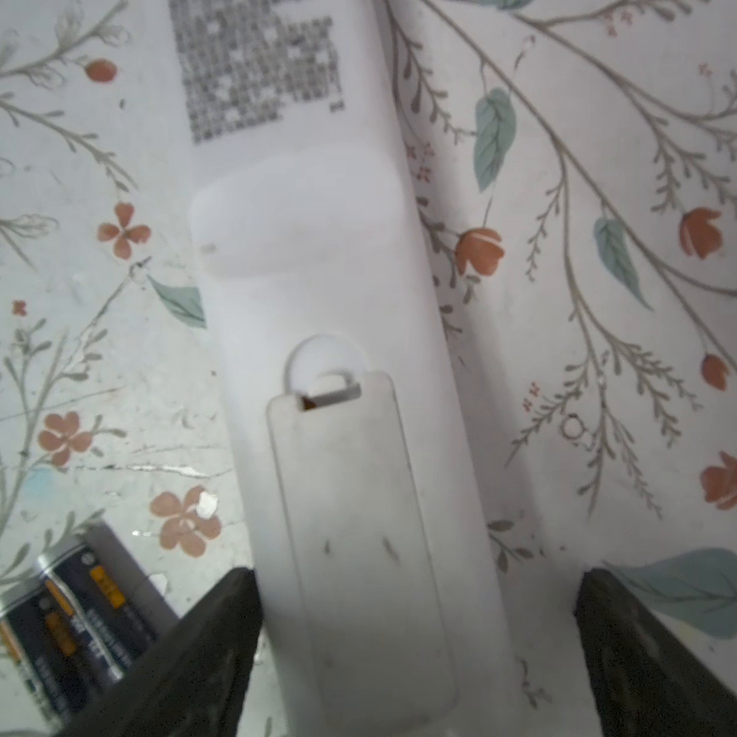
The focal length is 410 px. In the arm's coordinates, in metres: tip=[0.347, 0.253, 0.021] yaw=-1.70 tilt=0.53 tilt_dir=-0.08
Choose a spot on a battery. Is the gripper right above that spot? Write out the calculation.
Battery: at (37, 638)
Where the gripper would land: (414, 593)
Offset right in the image ≈ -0.087 m
Offset up in the image ≈ -0.009 m
Image right, in the arm's axes = (cos(yaw), sin(yaw)) = (cos(-1.70), sin(-1.70)) = (-0.129, -0.992)
Image up, in the arm's axes = (-sin(yaw), cos(yaw)) = (0.992, -0.129)
Move = offset right * image right + offset up * image up = -0.087 * (-0.129, -0.992) + (-0.009) * (0.992, -0.129) = (0.002, 0.087) m
Goal = tip + move = (0.347, 0.253) + (0.002, 0.087) = (0.349, 0.340) m
Length of the move = sqrt(0.002^2 + 0.087^2) = 0.087 m
Lined up (within 0.02 m)? 0.087 >= 0.02, so no
